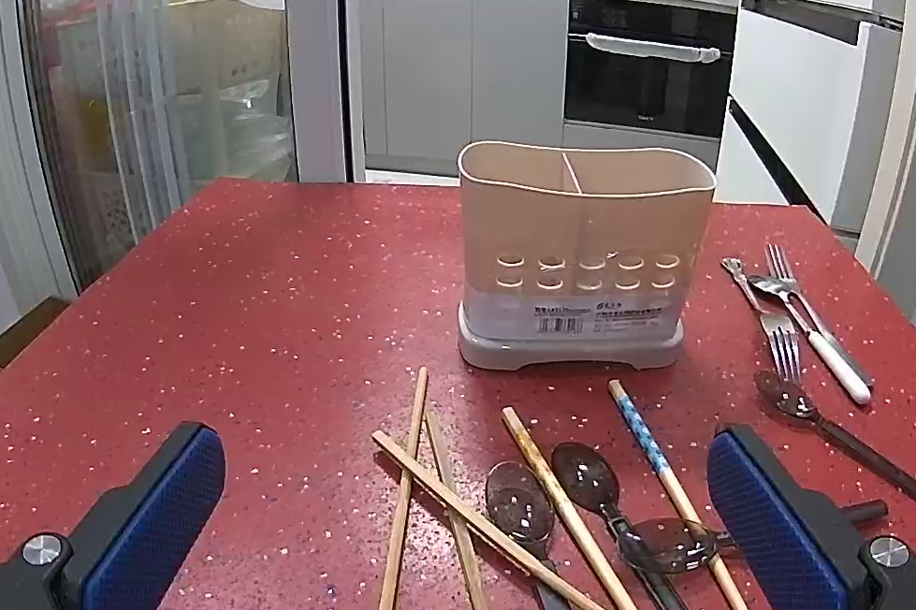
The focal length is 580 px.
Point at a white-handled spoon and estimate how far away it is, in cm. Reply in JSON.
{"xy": [797, 322], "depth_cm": 40.6}
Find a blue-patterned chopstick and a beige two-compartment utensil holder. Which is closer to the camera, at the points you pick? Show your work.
Blue-patterned chopstick: at (655, 453), depth: about 29.7 cm
Beige two-compartment utensil holder: at (588, 254), depth: about 33.0 cm
Comparison: 29.7 < 33.0
Closer to the camera: blue-patterned chopstick
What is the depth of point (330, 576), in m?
0.23
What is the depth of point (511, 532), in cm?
25.7
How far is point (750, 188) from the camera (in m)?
1.08
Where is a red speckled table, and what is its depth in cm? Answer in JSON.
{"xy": [269, 330], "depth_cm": 40.8}
